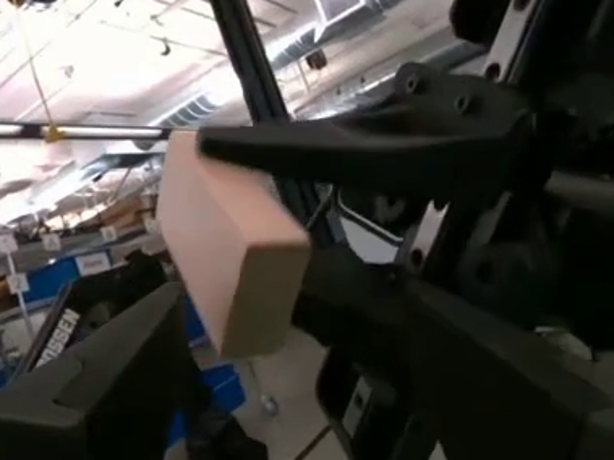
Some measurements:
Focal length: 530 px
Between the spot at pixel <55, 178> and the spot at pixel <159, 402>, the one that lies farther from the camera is the spot at pixel <55, 178>.
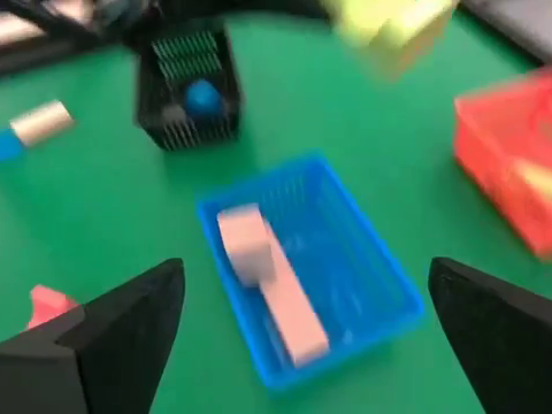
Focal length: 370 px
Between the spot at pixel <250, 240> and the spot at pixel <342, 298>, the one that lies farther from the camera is the spot at pixel <342, 298>.
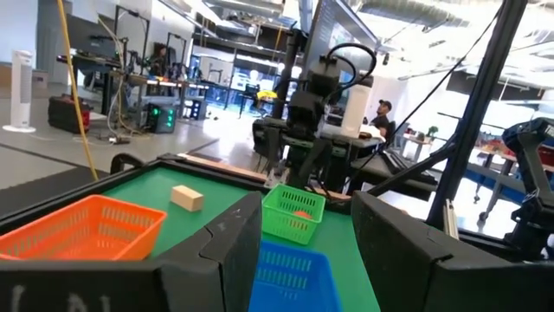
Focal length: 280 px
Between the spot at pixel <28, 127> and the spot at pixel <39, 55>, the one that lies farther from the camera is the spot at pixel <39, 55>.
